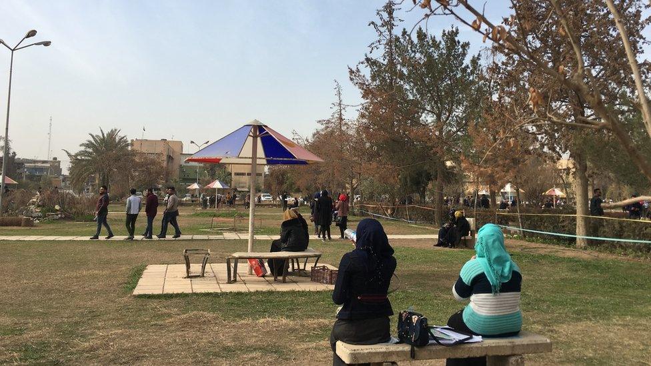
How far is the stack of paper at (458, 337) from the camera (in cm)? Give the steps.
Endpoints: (429, 337), (482, 337)
Physical size ≈ 38.7 cm
Apparent size = 482 - 429 = 53 px
Focal length ≈ 510 px
Distance = focal length × physical size / apparent size = 510 × 38.7 / 53 = 372.4 cm
